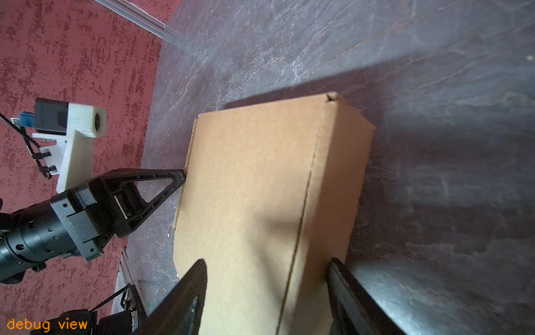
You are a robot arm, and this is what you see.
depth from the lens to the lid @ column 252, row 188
Along the camera's viewing axis, the lid @ column 252, row 188 is 12.3 centimetres out.
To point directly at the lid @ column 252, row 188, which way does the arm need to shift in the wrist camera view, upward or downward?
For the fingers to point right at the lid @ column 252, row 188, the wrist-cam view says move up.
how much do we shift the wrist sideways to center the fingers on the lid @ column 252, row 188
The TCP must translate sideways to align with the lid @ column 252, row 188, by 0.6 centimetres to the left.
